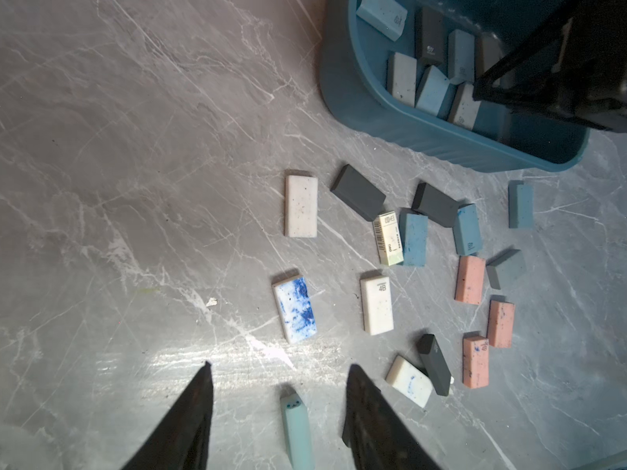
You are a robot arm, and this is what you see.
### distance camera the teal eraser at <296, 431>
Approx. 0.197 m

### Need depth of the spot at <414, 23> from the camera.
Approx. 0.255 m

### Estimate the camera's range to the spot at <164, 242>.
Approx. 0.169 m

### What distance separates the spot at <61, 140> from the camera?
Approx. 0.143 m

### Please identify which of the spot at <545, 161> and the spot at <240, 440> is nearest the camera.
The spot at <240, 440>

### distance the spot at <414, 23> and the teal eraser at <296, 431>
Approx. 0.342 m

